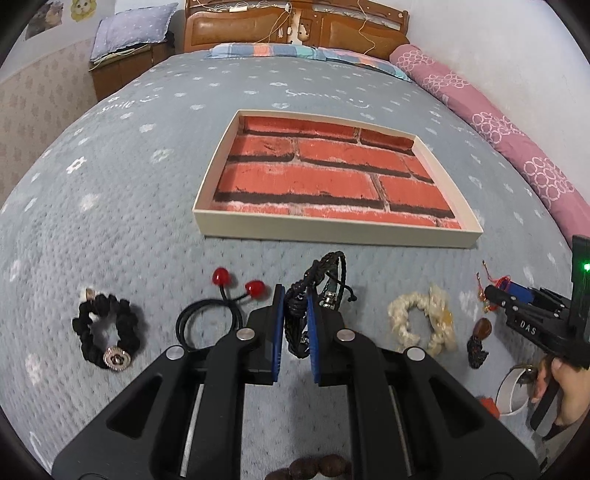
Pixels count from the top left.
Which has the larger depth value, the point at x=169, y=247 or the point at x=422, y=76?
The point at x=422, y=76 sits farther back.
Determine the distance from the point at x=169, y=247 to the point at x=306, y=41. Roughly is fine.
~1792 mm
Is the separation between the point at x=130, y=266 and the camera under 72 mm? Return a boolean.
false
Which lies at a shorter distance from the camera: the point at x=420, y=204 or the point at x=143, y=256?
I'd say the point at x=143, y=256.
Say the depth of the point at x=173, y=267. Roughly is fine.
The point at x=173, y=267 sits about 183 mm away.
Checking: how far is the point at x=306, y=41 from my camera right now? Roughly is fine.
Roughly 1232 mm.
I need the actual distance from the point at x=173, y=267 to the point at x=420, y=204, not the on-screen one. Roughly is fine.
307 mm or so.
